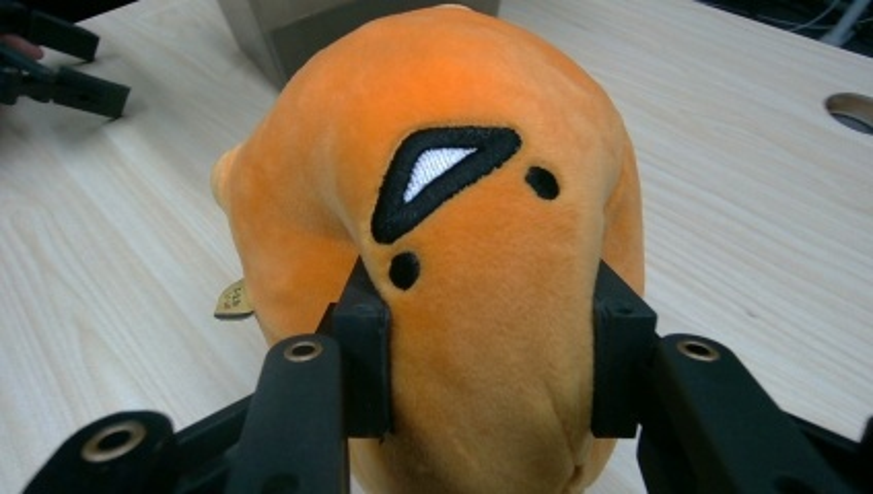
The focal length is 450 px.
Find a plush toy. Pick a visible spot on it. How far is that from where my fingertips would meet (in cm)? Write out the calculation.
Where the fingertips would meet: pixel (470, 281), depth ≈ 11.2 cm
Plush toy: pixel (431, 161), depth ≈ 7.1 cm
Ahead = object depth − fingertip depth = 7.1 − 11.2 = -4.1 cm
Right of the fingertips ≈ -1.0 cm
Down from the fingertips ≈ -2.2 cm
Total distance = √(ahead² + right² + down²) = √((-4.1)² + (-1.0)² + (-2.2)²) = 4.8 cm
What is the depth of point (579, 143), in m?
0.073
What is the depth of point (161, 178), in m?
0.286
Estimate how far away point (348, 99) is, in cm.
7.8
